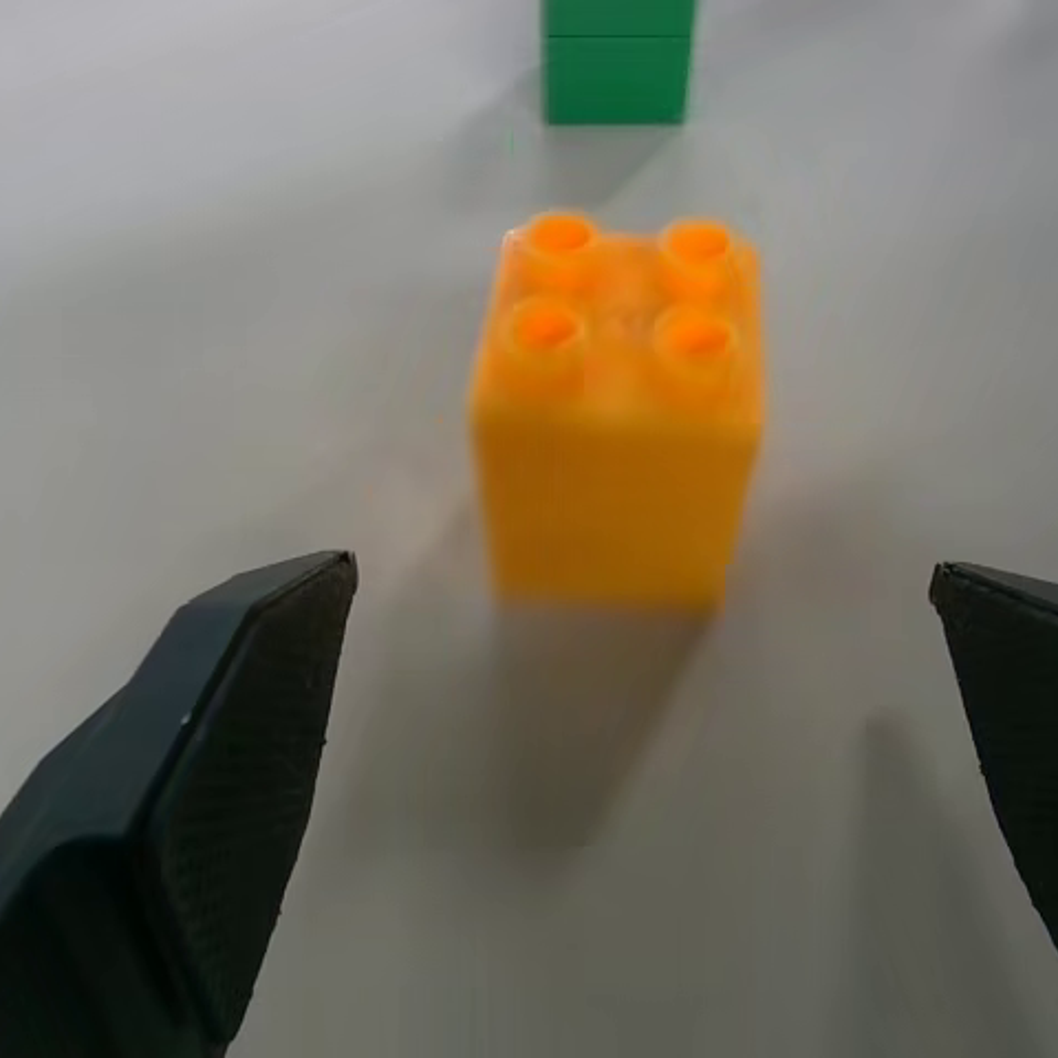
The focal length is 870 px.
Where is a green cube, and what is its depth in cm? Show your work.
Location: (618, 62)
Edge pixels: (543, 62), (688, 62)
Apparent size = 688 − 543 = 145 px
Actual size ≈ 3.2 cm
Distance = focal length × actual size / apparent size = 870 × 3.2 / 145 = 19.2 cm
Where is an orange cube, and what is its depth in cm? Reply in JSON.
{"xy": [622, 406], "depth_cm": 9.7}
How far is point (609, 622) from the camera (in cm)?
12.0
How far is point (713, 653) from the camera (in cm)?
11.6
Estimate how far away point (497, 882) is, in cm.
9.8
